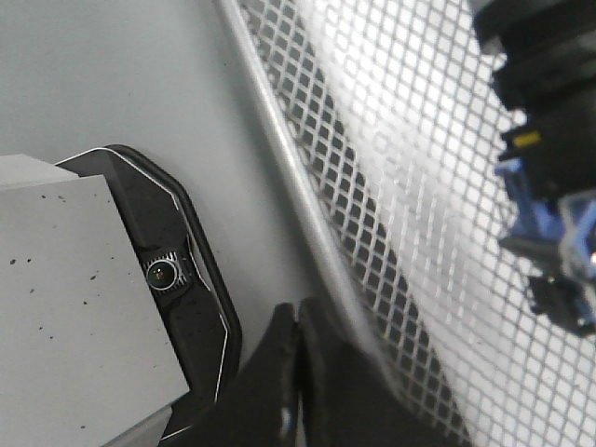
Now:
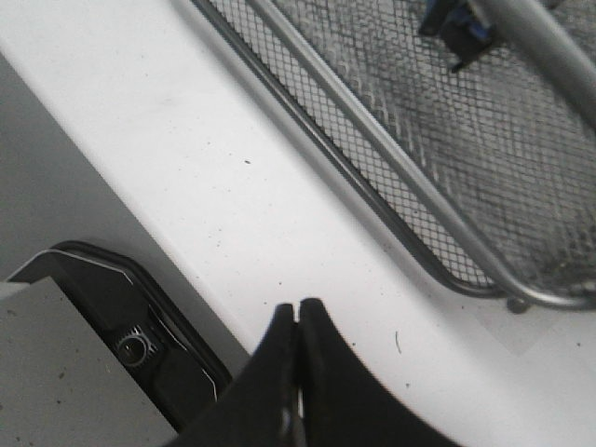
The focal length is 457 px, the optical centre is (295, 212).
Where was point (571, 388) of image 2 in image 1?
out of view
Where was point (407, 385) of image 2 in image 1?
out of view
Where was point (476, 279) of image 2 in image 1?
out of view
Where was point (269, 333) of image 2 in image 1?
on the gripper
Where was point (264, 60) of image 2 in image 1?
moved
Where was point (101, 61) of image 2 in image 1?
out of view
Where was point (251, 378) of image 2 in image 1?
on the gripper
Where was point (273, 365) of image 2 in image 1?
on the gripper
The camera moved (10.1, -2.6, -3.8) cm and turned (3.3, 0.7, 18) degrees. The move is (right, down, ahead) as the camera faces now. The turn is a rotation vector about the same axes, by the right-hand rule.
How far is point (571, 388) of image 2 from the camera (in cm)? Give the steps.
Match in image 1: out of view, so can't triangulate
Depth ≈ 22.1 cm
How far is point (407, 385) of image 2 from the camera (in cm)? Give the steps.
Match in image 1: out of view, so can't triangulate
Depth ≈ 22.2 cm
